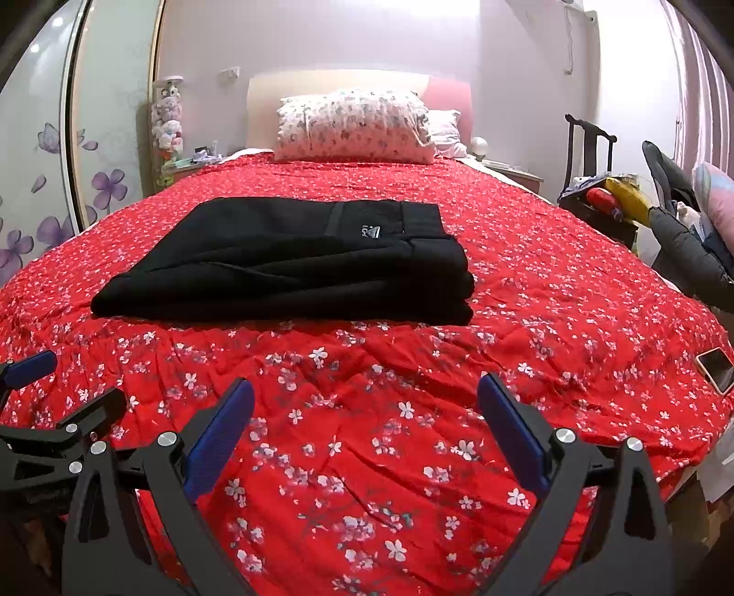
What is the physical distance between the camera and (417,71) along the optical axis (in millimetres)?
1375

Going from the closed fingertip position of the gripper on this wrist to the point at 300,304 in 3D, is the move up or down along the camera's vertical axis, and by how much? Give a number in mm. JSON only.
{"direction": "up", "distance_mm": 32}

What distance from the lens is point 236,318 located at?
0.171 metres

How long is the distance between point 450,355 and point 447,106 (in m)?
1.829

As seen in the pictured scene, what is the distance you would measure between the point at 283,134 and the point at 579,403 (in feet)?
4.049

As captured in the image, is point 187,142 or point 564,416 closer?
point 564,416

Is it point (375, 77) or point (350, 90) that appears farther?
point (375, 77)

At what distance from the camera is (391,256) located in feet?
0.589

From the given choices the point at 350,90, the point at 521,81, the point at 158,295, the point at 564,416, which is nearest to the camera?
the point at 564,416

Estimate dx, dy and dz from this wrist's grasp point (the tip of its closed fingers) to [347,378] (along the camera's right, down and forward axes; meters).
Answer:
(-0.012, 0.007, 0.018)

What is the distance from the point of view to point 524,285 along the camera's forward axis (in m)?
0.255

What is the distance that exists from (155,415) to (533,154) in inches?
89.38

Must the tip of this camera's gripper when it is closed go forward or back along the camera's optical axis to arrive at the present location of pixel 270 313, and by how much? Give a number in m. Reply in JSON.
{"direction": "forward", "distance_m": 0.042}

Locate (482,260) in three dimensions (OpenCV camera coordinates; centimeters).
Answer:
(13.6, -4.5, 31.4)

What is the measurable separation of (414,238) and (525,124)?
2.055m

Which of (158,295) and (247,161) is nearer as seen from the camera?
(158,295)

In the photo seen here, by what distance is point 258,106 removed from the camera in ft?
4.608

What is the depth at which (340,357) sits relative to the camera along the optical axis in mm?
151

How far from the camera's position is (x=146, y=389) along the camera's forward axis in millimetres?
120

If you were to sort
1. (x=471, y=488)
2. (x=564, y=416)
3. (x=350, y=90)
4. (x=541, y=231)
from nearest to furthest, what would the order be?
(x=471, y=488) → (x=564, y=416) → (x=541, y=231) → (x=350, y=90)

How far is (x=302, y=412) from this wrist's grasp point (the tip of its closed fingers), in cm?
3.9

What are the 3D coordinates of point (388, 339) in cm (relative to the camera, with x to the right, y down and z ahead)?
(1.2, 2.3, 16.0)

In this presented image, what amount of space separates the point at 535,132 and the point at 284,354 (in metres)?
2.223

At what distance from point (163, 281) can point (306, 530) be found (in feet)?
0.605

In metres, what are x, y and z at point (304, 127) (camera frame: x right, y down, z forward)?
(-0.255, -0.689, 0.975)

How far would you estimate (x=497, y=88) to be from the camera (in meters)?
1.389

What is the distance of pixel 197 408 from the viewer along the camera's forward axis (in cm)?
11.8
